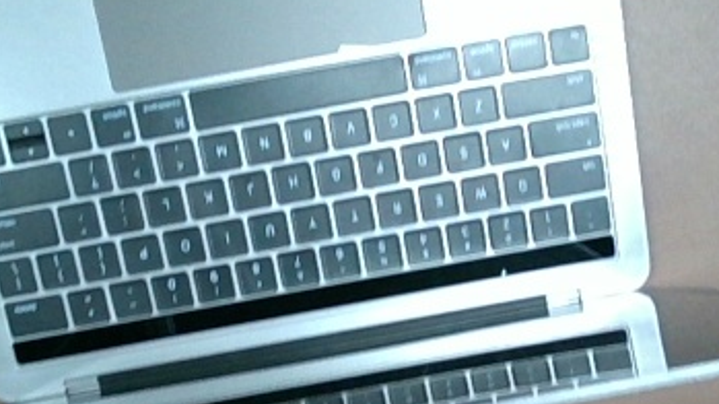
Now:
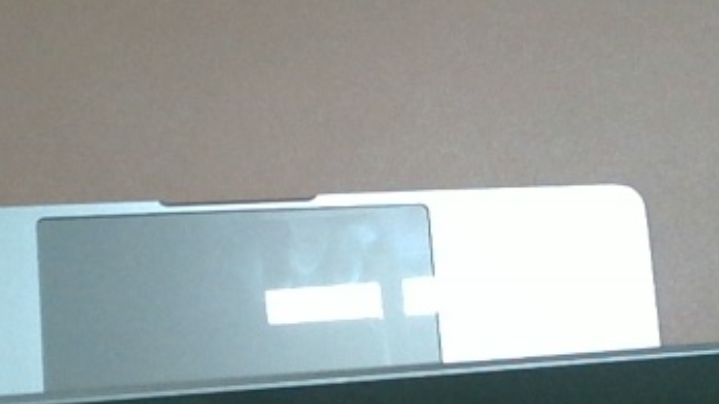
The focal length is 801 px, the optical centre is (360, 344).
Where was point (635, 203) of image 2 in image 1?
out of view
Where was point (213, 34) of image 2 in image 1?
out of view
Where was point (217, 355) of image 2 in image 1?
out of view
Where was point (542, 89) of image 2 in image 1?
out of view
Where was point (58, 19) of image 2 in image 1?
out of view
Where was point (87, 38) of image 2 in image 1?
out of view
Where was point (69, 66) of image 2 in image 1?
out of view
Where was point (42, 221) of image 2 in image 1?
out of view
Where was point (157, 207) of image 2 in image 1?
out of view
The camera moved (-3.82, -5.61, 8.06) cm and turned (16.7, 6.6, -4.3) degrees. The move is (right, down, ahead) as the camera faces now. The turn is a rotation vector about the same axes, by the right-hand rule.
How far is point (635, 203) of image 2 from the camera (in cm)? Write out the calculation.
In image 1: out of view, so can't triangulate
Depth by eye ≈ 30.4 cm
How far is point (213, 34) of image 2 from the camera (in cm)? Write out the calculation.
In image 1: out of view, so can't triangulate
Depth by eye ≈ 28.9 cm
